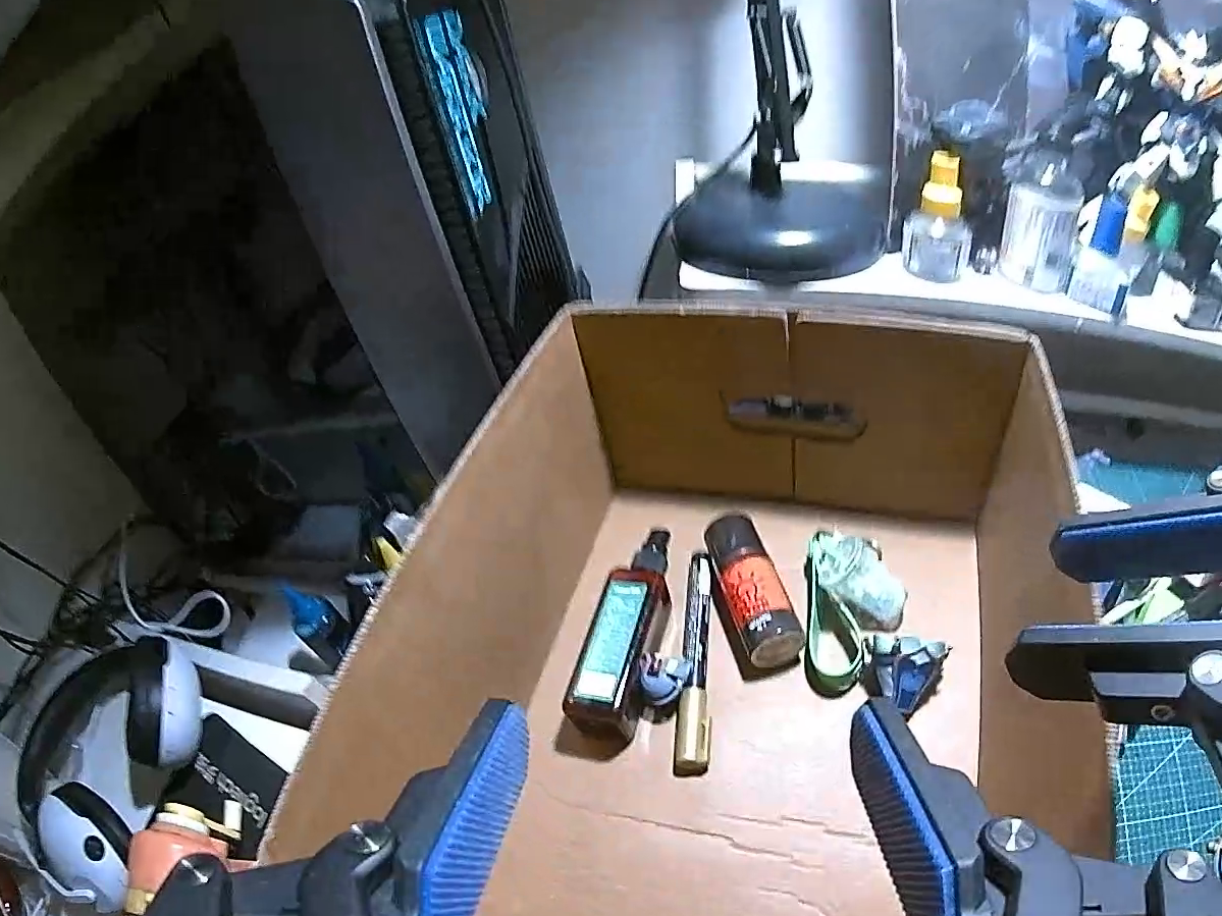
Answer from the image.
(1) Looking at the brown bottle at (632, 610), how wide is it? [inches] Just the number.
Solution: 1.6
